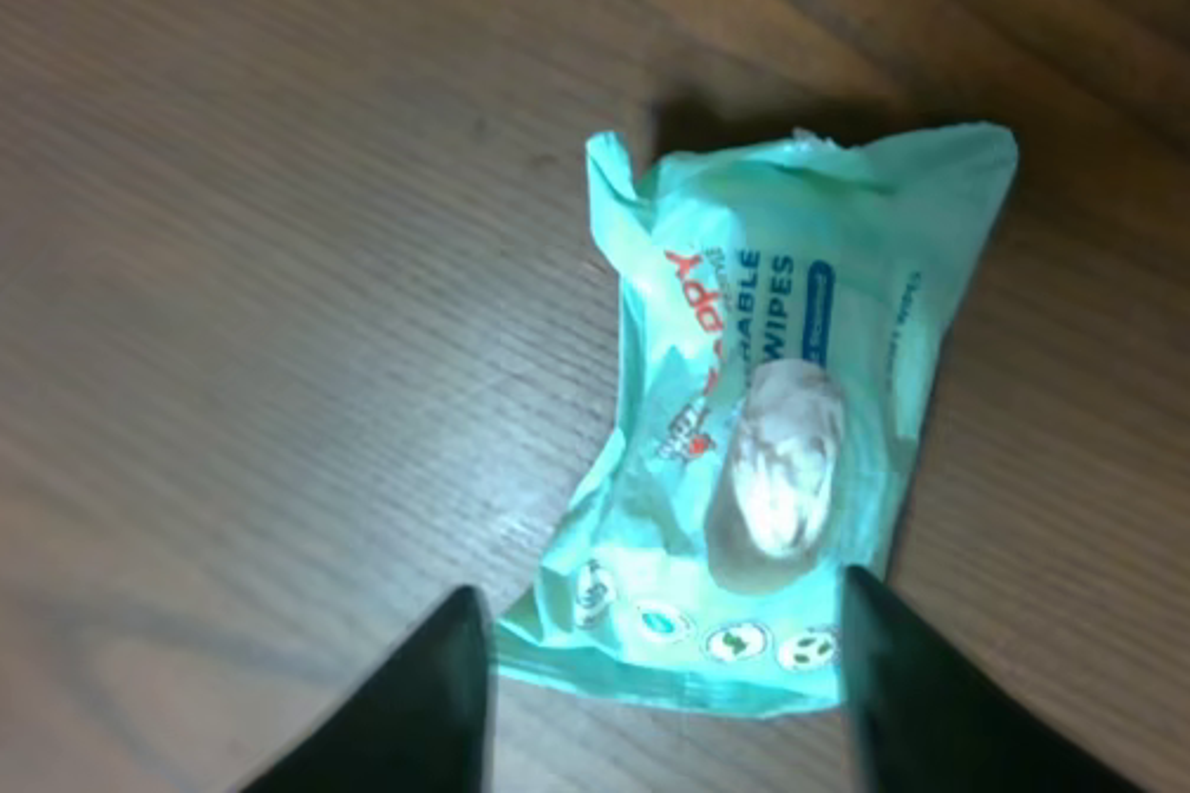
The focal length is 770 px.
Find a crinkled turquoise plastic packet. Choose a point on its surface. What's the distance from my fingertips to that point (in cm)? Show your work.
Where the fingertips would meet: at (643, 645), depth ~ 9.5 cm
Crinkled turquoise plastic packet: at (789, 246), depth ~ 12.4 cm
Ahead = object depth - fingertip depth = 12.4 - 9.5 = 2.9 cm
Right of the fingertips ~ 2.4 cm
Down from the fingertips ~ -5.4 cm
Total distance = sqrt(ahead**2 + right**2 + down**2) = sqrt(2.9**2 + 2.4**2 + (-5.4)**2) = 6.6 cm
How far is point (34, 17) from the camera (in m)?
0.18
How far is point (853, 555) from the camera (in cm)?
13.5
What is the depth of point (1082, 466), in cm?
15.6
